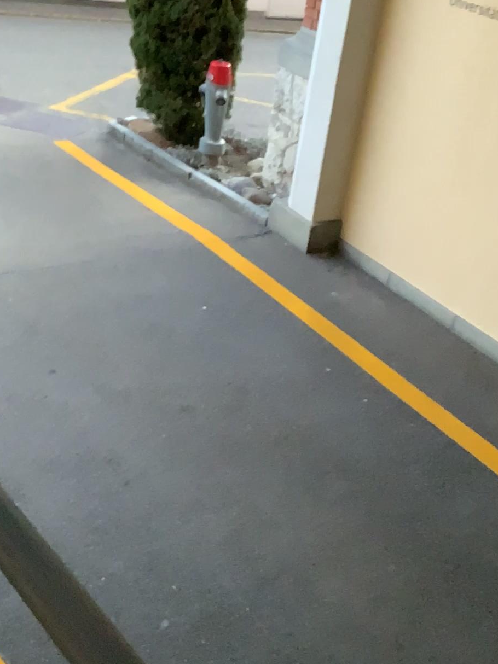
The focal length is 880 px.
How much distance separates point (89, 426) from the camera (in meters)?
3.92

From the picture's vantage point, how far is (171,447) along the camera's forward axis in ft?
12.8

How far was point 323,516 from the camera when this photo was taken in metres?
3.62

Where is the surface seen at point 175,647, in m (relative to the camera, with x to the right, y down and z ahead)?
(-0.24, 1.05, 2.92)

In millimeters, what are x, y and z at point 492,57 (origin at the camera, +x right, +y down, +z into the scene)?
(1333, -1509, 4776)

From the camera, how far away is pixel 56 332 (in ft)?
15.1

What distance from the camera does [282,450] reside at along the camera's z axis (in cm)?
398

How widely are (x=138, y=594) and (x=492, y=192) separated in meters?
3.01

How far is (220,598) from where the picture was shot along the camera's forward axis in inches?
124

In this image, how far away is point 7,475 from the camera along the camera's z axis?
3548mm

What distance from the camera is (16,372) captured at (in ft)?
13.9

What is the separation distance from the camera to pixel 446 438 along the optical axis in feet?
13.8

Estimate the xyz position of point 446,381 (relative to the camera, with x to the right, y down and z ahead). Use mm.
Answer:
(1058, 264, 4660)
